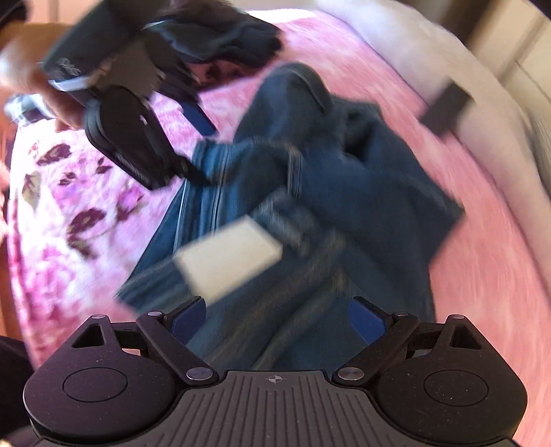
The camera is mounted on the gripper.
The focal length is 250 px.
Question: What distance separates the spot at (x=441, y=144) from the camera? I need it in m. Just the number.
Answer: 0.366

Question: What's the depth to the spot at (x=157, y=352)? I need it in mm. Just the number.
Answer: 66

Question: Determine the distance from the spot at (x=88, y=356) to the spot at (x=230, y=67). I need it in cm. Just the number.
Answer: 46.4

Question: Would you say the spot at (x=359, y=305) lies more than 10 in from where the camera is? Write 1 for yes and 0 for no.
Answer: 0

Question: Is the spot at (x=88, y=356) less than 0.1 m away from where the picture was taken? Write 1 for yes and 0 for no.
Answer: 1

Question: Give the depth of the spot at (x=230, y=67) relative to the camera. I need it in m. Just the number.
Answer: 0.378

